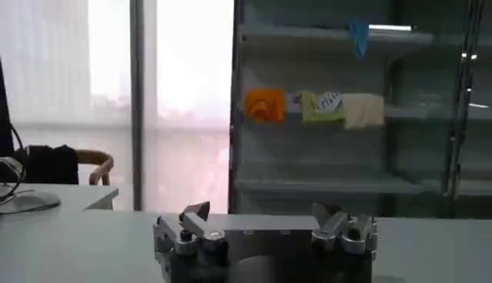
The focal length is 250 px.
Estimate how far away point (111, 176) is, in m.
1.840
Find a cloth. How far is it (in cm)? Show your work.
Location: (265, 99)
Edges: (244, 105), (284, 105)
Size in pixels = 284 - 244 = 40 px
Real size ≈ 18.4 cm
Depth = focal length · real size / size in pixels = 250 · 18.4 / 40 = 115.0 cm
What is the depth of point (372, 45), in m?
1.265
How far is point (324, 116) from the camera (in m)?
1.147
